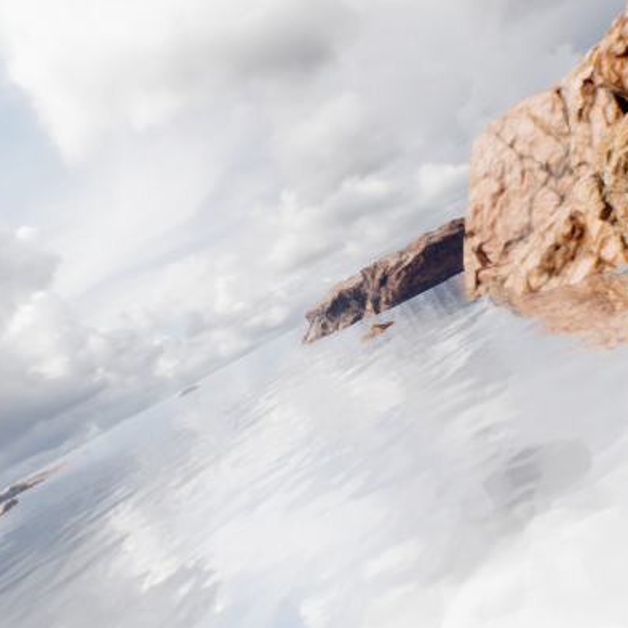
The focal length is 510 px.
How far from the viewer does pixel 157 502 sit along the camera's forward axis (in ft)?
224

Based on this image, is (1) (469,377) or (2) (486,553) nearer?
(2) (486,553)

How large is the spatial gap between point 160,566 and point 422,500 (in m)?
25.5

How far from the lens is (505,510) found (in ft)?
81.8

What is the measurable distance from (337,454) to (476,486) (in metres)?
20.2

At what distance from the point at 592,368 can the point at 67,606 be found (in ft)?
158

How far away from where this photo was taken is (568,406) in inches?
1263

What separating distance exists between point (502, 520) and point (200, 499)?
4151cm

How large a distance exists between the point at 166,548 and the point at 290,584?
22.5m

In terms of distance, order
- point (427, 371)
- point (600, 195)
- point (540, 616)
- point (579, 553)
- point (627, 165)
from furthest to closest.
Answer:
point (427, 371)
point (600, 195)
point (627, 165)
point (579, 553)
point (540, 616)

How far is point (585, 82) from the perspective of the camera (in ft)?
231

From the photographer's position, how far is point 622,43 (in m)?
59.7

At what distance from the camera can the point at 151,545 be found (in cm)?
5102

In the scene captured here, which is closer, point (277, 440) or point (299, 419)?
point (277, 440)

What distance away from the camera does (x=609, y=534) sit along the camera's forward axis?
19.9 meters

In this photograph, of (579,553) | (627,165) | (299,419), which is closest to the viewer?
(579,553)

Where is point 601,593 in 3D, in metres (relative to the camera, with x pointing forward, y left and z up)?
(17.53, -9.76, -9.47)

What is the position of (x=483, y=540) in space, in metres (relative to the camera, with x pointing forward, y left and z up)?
(23.67, -7.77, -10.39)

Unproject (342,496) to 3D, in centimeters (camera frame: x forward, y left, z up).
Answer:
(3738, -209, -1317)

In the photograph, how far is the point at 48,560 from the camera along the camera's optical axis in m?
69.8

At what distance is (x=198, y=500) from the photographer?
57708mm

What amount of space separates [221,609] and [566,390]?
25.9 metres
